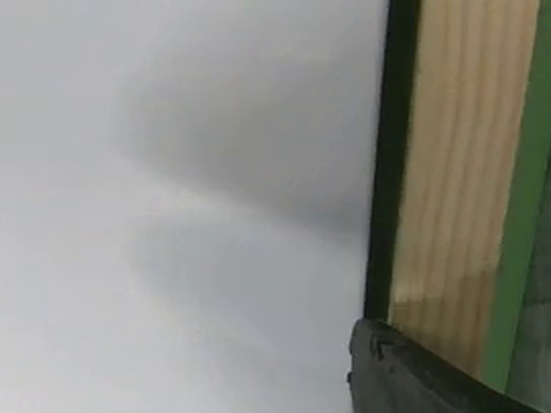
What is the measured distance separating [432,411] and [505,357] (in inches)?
1.87

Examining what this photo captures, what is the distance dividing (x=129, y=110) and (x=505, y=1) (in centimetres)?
9.0

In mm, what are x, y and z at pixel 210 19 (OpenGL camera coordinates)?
(-13, 35, -166)

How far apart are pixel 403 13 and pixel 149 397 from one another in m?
0.116

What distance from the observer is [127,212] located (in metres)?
0.196

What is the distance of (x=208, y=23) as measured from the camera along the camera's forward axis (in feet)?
0.545

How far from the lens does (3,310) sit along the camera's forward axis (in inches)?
9.25

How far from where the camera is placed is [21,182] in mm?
211

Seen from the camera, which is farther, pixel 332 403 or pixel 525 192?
pixel 332 403

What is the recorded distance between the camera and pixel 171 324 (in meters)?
0.202

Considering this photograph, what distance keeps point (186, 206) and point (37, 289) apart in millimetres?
61

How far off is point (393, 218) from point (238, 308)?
0.148 ft

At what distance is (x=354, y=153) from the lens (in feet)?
0.526

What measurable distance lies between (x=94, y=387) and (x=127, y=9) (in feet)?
0.333

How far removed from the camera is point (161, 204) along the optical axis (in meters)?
0.190

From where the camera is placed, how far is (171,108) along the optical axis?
7.01 inches

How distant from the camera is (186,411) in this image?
21.0cm

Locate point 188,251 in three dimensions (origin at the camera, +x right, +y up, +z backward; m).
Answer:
(-0.020, -0.010, -0.191)

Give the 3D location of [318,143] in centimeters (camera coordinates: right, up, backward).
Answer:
(0.7, 1.1, -16.4)
